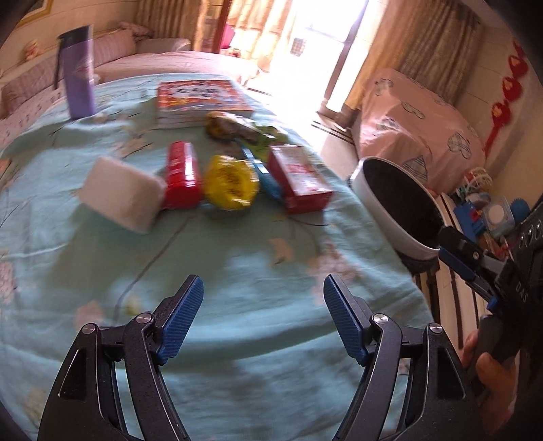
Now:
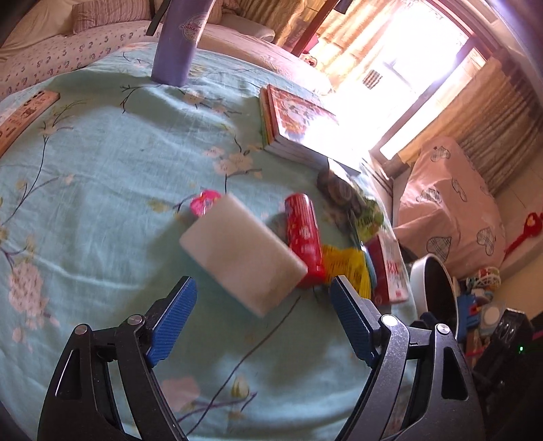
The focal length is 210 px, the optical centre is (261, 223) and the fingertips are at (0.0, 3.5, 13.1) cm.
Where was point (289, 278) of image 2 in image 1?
[147, 191]
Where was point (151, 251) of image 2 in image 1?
[72, 220]
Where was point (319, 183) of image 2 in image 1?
[208, 133]
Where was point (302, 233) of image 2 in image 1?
[171, 164]
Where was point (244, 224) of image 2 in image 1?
[109, 168]
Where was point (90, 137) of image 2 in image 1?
[34, 174]
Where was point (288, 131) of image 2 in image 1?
[171, 107]
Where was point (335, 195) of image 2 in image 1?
[220, 133]
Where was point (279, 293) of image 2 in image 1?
[141, 205]
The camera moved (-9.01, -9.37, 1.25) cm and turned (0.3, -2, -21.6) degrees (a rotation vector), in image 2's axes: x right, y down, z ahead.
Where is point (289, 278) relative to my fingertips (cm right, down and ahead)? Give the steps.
Match in image 1: (147, 191)
Lens distortion: too large to triangulate
Estimated depth ≈ 14.0 cm
Right of the camera = (x − centre x) × depth ÷ focal length = (289 − 261) × 14.0 ÷ 210 = 1.9 cm
Down from the camera = (y − centre y) × depth ÷ focal length = (278 − 223) × 14.0 ÷ 210 = 3.7 cm
From the fingertips = (right, down, depth) − fingertips = (1.9, 3.7, 14.0) − (0.0, 3.5, 13.1) = (1.9, 0.2, 0.9) cm
Would closing now pinch that exact spot? maybe
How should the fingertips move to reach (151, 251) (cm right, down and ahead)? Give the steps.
Match in image 1: (72, 220)
Lens distortion: too large to triangulate
Estimated depth ≈ 14.2 cm
Right of the camera ≈ -8.3 cm
Down from the camera ≈ 2.1 cm
From the fingertips = (right, down, depth) − fingertips = (-8.3, 2.1, 14.2) − (0.0, 3.5, 13.1) = (-8.3, -1.4, 1.1) cm
Would closing now pinch that exact spot? no
